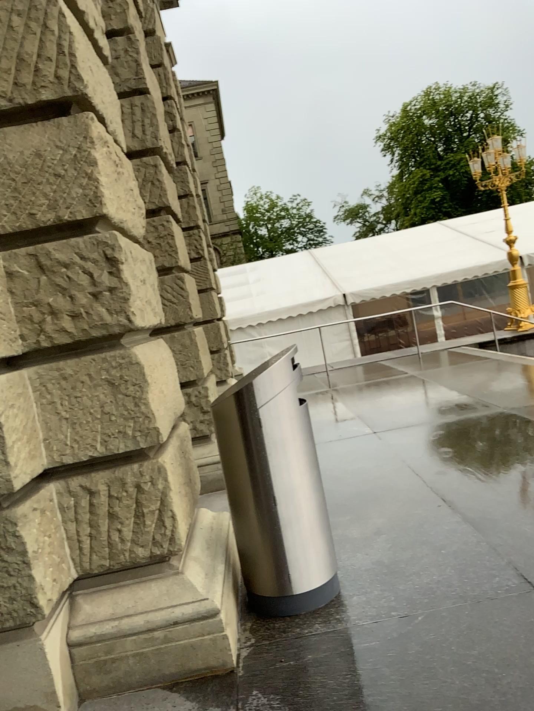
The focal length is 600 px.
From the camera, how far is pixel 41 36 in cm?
246

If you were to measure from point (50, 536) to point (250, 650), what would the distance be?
1018 millimetres

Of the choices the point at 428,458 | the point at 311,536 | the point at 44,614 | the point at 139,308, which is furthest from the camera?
the point at 428,458

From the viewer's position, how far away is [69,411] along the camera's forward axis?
2584mm

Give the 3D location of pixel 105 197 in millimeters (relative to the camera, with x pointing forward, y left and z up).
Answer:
(2637, 719, 693)

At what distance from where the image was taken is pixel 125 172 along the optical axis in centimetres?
296

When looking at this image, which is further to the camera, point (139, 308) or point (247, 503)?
point (247, 503)

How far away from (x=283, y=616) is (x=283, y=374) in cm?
117

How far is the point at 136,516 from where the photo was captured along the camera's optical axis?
2.62 meters

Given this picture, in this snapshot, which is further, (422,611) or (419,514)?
(419,514)

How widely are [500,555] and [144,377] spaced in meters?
2.03

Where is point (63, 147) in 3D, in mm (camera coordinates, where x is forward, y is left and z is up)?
(2510, 861, 871)

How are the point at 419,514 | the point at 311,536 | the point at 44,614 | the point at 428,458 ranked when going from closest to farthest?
the point at 44,614, the point at 311,536, the point at 419,514, the point at 428,458

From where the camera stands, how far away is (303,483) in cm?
296

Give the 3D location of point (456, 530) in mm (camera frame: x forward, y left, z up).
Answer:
(3473, -1098, -1035)

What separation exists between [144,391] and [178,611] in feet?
3.12

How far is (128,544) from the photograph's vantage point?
104 inches

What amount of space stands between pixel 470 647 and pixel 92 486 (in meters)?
1.70

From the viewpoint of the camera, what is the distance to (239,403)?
285 centimetres

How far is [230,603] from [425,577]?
0.98m

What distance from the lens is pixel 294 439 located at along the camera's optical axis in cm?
293

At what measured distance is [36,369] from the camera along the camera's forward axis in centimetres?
256

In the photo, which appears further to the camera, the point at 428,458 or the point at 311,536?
the point at 428,458
